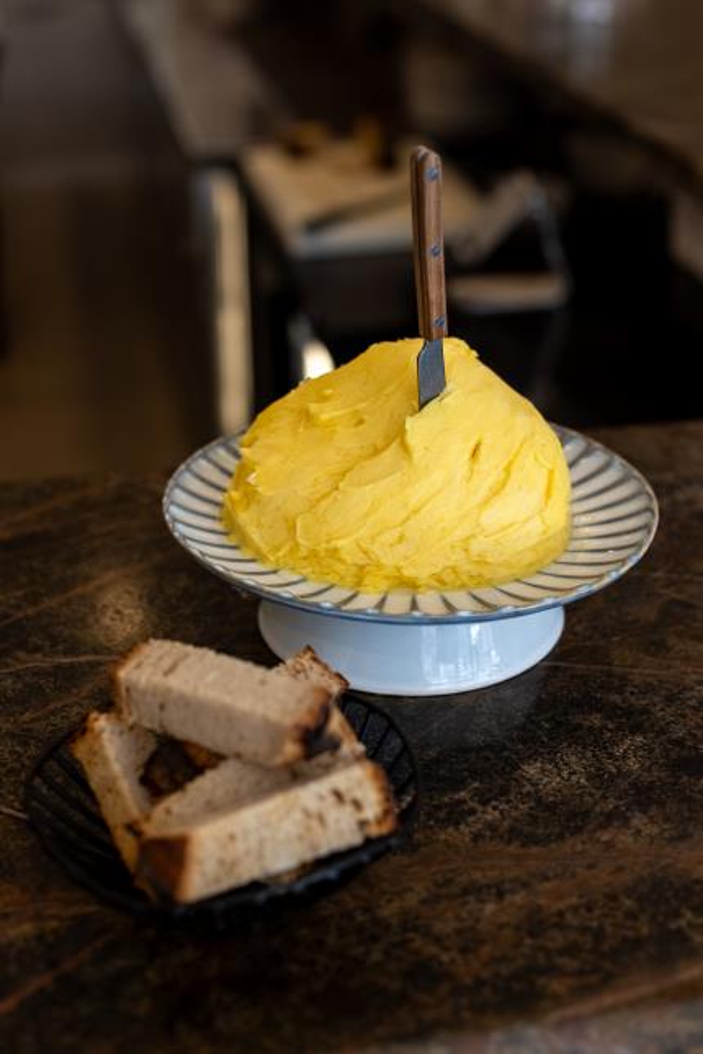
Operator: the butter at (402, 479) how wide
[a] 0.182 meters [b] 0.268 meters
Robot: a
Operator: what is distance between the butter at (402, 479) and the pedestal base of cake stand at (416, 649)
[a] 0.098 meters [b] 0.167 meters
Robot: a
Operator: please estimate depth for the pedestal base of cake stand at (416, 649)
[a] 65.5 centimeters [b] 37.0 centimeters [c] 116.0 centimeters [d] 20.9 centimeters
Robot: c
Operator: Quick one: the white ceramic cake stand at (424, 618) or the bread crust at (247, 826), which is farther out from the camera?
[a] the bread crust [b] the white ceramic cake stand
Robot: b
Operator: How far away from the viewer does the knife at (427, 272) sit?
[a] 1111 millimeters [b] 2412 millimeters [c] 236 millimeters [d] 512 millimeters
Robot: a
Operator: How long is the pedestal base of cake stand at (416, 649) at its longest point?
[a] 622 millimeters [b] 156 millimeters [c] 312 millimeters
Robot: b
